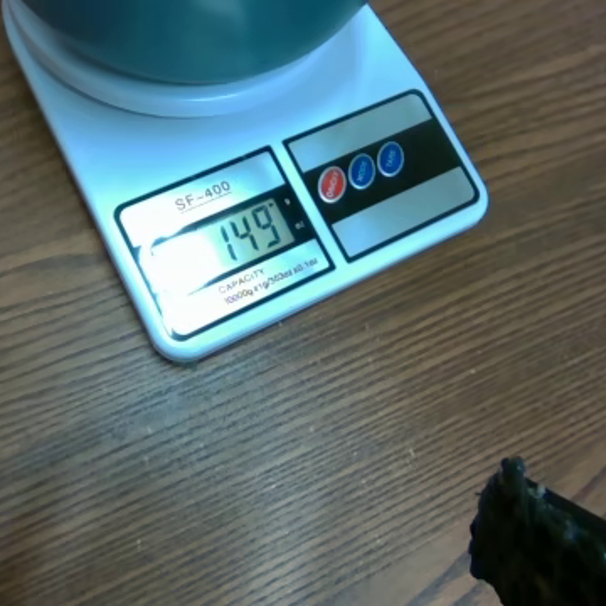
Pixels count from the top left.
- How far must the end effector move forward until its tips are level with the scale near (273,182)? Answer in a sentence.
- Only counting the approach direction, the scale near (273,182) is forward of the fingertip plane by 14.2 centimeters.
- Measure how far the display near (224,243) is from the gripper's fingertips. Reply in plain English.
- Straight-line range from the fingertips to the display near (224,243): 12.4 centimeters.
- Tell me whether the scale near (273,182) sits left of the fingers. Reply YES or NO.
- NO.
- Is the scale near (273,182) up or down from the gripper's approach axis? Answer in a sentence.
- To aim directly at the scale near (273,182), the end effector must shift, in its own frame, up.
